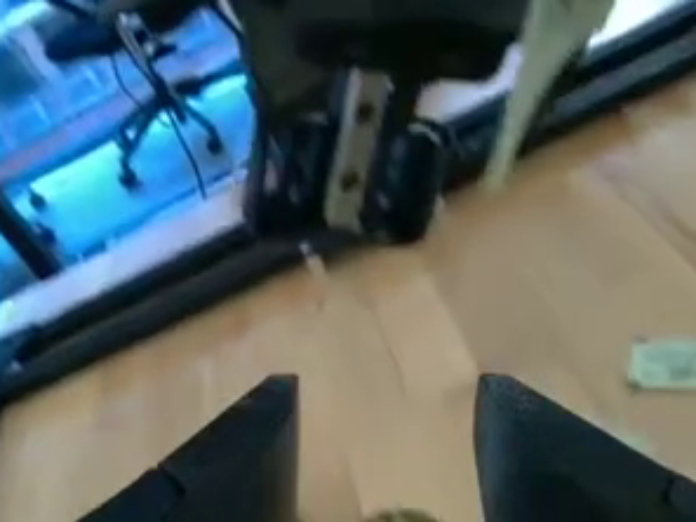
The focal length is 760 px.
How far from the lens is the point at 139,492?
2.70 inches

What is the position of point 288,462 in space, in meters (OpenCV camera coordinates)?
(-0.007, 0.023, 0.086)

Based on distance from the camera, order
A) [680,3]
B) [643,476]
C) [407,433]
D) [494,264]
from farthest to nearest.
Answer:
[680,3] > [494,264] > [407,433] > [643,476]

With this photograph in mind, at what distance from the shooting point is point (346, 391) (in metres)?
0.500

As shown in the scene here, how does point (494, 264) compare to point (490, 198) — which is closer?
point (494, 264)

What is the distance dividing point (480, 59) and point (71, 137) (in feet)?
11.113

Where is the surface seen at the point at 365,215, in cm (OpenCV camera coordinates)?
(0.5, -1.4, 23.5)

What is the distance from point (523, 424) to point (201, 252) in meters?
0.597

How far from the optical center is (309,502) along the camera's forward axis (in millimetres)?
447

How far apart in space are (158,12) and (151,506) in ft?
3.215

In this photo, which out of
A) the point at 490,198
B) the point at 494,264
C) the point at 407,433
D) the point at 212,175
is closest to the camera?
the point at 407,433

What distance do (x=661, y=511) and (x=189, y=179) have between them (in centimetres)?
274.2

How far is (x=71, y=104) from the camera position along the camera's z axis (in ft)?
10.797

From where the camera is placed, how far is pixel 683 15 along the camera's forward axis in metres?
0.626

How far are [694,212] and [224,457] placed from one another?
484 millimetres

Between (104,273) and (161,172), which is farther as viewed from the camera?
(161,172)

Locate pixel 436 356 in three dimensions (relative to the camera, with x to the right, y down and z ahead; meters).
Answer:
(0.056, 0.061, 0.493)

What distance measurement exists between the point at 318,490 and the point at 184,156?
256.3 cm

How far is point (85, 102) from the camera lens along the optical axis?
330.0cm

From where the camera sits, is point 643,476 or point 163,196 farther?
point 163,196

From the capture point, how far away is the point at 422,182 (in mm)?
231

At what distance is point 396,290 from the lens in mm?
555

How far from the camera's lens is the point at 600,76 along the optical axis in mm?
621
